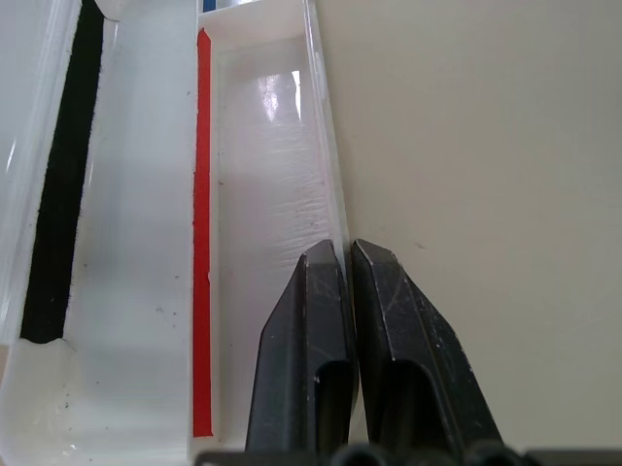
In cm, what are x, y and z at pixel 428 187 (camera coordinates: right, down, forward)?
(3.3, -1.3, 10.8)

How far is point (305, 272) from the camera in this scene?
7.7cm

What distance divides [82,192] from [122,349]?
5.2 cm

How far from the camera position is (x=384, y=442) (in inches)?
2.68

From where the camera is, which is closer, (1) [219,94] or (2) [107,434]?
(2) [107,434]

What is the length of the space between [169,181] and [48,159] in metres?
0.035

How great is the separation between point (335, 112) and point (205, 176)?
4.6cm

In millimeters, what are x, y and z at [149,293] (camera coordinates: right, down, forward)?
(-45, 16, 108)

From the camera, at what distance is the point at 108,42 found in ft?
0.458

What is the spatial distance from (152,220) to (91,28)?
0.077 m

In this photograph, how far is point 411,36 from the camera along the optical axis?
5.02 inches

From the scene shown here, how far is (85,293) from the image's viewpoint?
0.362ft

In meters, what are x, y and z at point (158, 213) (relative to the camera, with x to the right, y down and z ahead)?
(-0.046, -0.007, 0.117)

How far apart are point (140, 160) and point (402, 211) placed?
8.4 cm

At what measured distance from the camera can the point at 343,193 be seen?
0.356 ft

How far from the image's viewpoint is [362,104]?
12.0cm

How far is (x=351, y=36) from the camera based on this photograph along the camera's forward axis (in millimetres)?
130

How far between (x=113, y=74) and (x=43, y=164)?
44mm

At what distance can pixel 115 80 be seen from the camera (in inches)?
5.29

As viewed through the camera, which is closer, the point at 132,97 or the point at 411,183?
the point at 411,183
